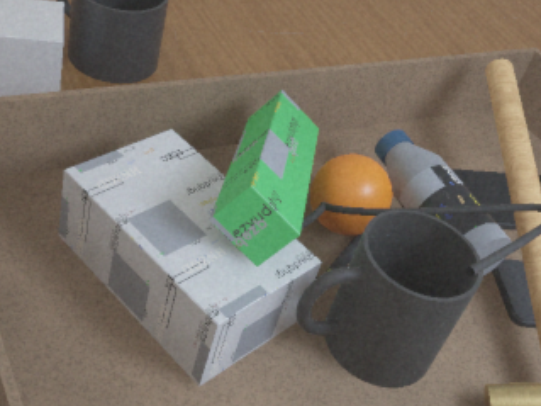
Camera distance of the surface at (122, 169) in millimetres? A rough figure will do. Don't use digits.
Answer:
Five hundred sixty millimetres.
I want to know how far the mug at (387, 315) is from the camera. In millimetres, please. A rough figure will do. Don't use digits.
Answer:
Five hundred fourteen millimetres.
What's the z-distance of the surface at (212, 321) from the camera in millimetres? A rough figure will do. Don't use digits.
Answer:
Four hundred eighty-three millimetres.
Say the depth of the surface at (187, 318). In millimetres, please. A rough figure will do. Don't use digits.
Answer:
Five hundred two millimetres.
